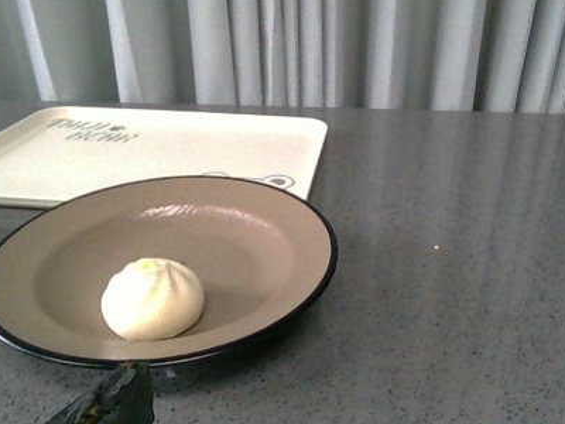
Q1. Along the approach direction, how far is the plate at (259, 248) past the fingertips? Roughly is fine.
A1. About 11 in, forward only.

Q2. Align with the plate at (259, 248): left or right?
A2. It's left for the plate at (259, 248).

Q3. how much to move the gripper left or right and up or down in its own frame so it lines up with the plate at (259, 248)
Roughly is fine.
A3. Shift 2 in to the left and 5 in down.

